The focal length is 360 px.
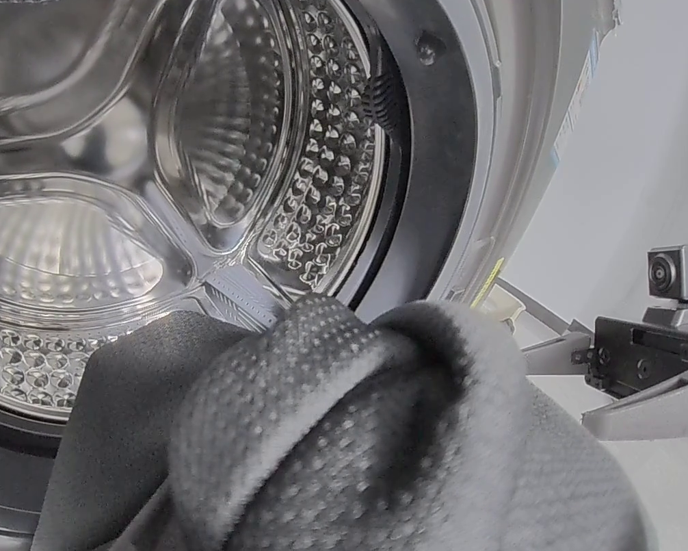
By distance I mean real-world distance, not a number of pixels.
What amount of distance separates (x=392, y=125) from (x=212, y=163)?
0.266m

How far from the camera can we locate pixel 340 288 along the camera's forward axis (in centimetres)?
30.1

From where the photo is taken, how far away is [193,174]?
1.241ft

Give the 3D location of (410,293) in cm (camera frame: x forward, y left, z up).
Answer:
(25.9, -4.8, -1.3)

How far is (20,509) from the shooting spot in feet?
0.343

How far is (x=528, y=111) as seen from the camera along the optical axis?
0.207 metres

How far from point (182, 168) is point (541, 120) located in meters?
0.348

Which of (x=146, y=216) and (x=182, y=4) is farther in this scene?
(x=146, y=216)

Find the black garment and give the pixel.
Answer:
[362,514]

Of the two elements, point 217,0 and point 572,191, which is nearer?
point 217,0

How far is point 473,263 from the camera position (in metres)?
0.283

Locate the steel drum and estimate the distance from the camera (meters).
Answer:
(115, 185), 0.313 meters

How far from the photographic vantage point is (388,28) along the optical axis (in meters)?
0.136

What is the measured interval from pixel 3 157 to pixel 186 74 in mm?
204

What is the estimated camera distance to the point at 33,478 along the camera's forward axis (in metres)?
0.129

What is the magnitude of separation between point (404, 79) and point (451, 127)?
3.4 cm

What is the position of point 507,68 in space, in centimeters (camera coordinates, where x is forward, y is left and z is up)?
(16.8, -9.2, 10.5)

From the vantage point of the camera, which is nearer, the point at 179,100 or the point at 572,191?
the point at 179,100

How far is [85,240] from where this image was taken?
0.323 meters
